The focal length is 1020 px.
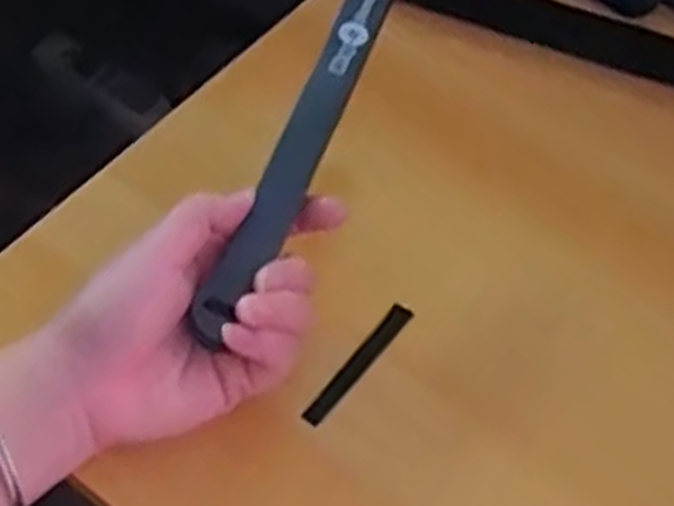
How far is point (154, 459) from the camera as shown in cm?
40.7

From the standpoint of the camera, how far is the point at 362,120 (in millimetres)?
517

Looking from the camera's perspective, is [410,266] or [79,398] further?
[410,266]

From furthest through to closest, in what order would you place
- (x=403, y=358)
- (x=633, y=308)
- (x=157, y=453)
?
(x=633, y=308) → (x=403, y=358) → (x=157, y=453)

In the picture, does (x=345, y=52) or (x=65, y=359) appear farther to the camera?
(x=345, y=52)

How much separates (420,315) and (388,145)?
97 millimetres

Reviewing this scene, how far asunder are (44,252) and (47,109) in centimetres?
66.9

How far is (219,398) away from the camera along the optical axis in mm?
402

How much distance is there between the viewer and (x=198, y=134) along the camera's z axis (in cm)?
51.4

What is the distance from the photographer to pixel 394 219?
49.4 centimetres

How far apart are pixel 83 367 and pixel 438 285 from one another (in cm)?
17.9

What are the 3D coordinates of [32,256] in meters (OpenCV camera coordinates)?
(-0.139, 0.002, 0.459)

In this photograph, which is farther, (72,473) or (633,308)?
(633,308)

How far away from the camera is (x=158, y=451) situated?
1.336ft

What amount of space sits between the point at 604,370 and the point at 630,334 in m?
0.03

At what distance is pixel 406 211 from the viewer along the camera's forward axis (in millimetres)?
498

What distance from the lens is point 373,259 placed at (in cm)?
47.7

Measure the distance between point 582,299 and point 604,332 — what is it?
0.02 m

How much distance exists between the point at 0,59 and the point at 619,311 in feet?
2.39

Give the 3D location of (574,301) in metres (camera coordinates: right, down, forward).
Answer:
(0.112, 0.023, 0.493)

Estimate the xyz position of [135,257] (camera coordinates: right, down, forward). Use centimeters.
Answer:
(-7.8, 0.2, 39.1)

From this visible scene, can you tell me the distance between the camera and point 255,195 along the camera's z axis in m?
0.42

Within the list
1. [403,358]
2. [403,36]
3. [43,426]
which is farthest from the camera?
[403,36]
